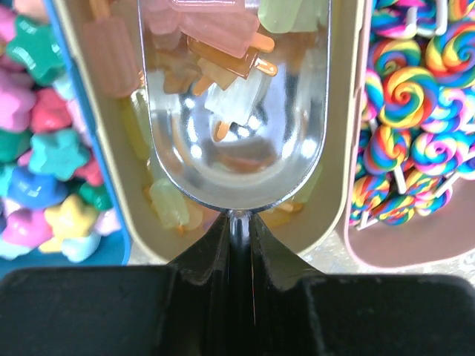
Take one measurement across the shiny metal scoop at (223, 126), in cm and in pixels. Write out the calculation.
Physical span ≈ 7.1 cm
Opposite edges: (152, 133), (326, 116)
Apparent span = sqrt((326 - 152)^2 + (133 - 116)^2) = 175 px
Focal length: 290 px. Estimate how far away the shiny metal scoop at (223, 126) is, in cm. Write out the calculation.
Depth = focal length * physical span / apparent span = 290 * 7.1 / 175 = 11.8 cm
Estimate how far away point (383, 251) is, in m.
0.177
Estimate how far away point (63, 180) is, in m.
0.140
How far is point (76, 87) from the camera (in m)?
0.101
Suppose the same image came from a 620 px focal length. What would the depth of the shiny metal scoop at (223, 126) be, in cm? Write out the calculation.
Depth = focal length * physical span / apparent span = 620 * 7.1 / 175 = 25.2 cm
